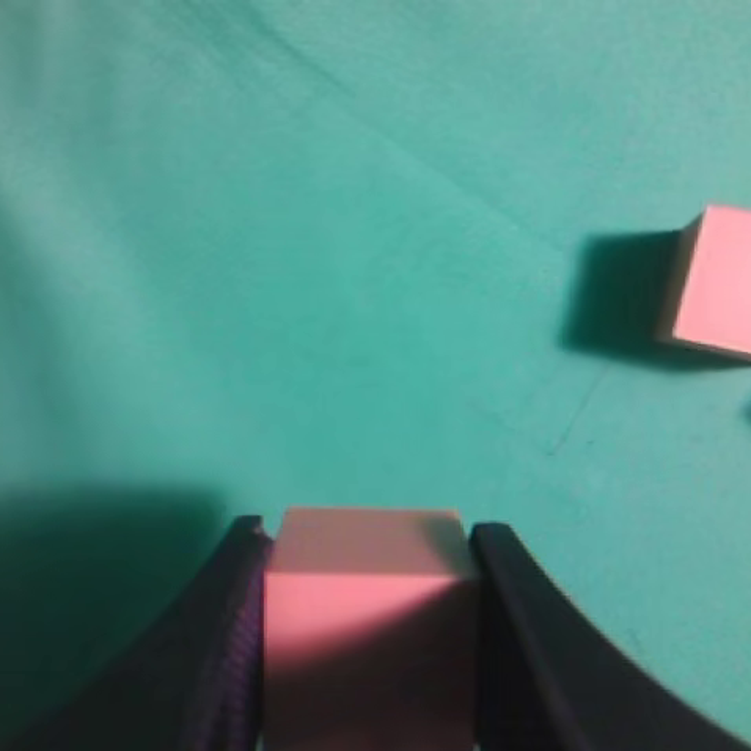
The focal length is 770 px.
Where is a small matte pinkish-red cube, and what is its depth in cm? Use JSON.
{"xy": [373, 589], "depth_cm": 10.2}
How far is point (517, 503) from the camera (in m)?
0.210
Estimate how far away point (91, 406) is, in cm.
23.5
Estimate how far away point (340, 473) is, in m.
0.219
